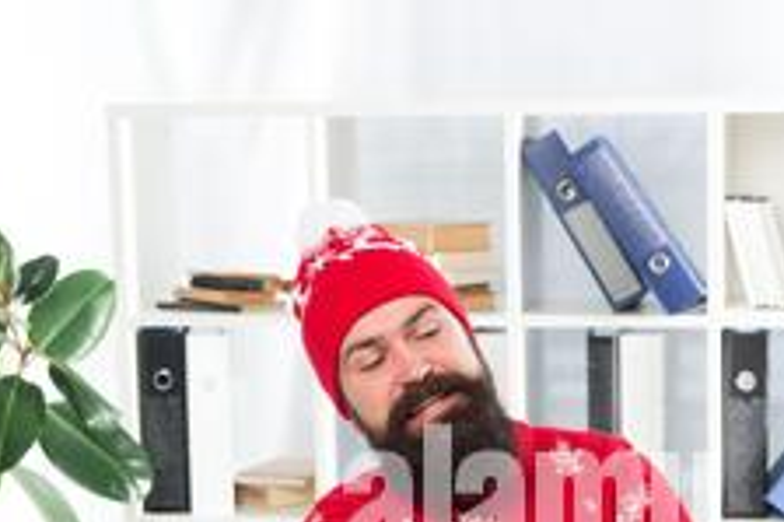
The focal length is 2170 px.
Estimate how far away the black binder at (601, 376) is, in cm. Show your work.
Endpoints: (602, 333), (604, 431)
Real size ~ 16.1 cm
Size in pixels = sqrt((604 - 602)**2 + (431 - 333)**2) = 98 px
Distance from the camera = focal length * real size / size in pixels = 2170 * 16.1 / 98 = 356.5 cm
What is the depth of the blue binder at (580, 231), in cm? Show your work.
Endpoints: (534, 135), (632, 311)
Real size ~ 32.6 cm
Size in pixels = sqrt((632 - 534)**2 + (311 - 135)**2) = 201 px
Distance from the camera = focal length * real size / size in pixels = 2170 * 32.6 / 201 = 352.0 cm
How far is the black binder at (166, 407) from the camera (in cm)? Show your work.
Endpoints: (161, 325), (166, 513)
Real size ~ 31.6 cm
Size in pixels = sqrt((166 - 161)**2 + (513 - 325)**2) = 188 px
Distance from the camera = focal length * real size / size in pixels = 2170 * 31.6 / 188 = 364.7 cm
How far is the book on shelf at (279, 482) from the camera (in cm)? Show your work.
Endpoints: (232, 485), (316, 485)
Real size ~ 14.3 cm
Size in pixels = 316 - 232 = 84 px
Distance from the camera = focal length * real size / size in pixels = 2170 * 14.3 / 84 = 369.4 cm
